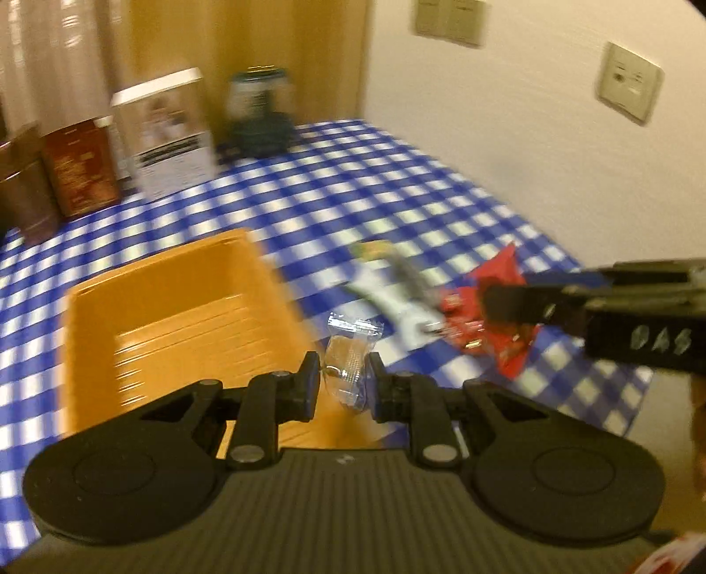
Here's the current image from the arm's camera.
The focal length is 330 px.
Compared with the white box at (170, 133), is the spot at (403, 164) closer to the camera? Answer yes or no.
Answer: No.
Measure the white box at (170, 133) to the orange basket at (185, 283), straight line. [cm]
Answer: That's roughly 27.2 cm.
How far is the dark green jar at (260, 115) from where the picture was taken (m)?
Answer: Close to 0.511 m.
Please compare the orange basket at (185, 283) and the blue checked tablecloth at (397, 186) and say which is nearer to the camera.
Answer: The orange basket.
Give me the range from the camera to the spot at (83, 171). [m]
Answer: It's about 0.390 m away.
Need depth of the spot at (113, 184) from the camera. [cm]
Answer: I'd say 44.0 cm.
